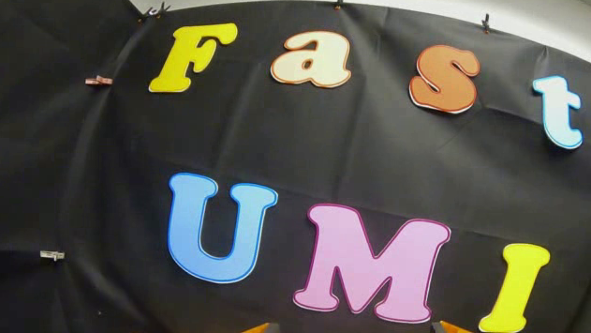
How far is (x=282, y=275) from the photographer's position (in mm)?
755

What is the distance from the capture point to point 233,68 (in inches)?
37.89

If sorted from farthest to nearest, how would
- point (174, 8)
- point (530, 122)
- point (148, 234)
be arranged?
point (174, 8), point (148, 234), point (530, 122)

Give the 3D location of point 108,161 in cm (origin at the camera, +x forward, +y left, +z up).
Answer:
(100.1, 71.1, 4.5)

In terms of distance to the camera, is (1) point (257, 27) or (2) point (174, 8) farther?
(2) point (174, 8)

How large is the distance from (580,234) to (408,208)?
563mm

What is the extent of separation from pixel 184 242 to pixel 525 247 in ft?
3.20

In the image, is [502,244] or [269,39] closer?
[502,244]

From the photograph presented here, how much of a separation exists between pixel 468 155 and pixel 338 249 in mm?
453

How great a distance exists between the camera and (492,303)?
2.014ft

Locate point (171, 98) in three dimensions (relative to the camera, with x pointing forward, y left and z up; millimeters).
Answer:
(991, 438, 278)

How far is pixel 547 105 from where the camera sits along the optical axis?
2.337 ft

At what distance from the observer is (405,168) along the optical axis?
755 millimetres

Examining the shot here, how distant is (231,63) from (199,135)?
29.6 centimetres

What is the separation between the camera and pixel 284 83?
0.90 m

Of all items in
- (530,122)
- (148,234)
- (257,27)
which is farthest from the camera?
(257,27)

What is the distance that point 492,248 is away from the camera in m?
0.65

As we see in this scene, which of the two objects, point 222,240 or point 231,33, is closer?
point 222,240

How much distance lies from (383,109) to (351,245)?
0.43 meters

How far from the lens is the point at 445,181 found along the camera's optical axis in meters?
0.72

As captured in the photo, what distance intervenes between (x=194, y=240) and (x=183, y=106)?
0.49m

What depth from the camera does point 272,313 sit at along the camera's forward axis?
73.6cm

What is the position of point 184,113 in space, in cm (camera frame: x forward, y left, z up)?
(95.8, 37.2, 20.2)
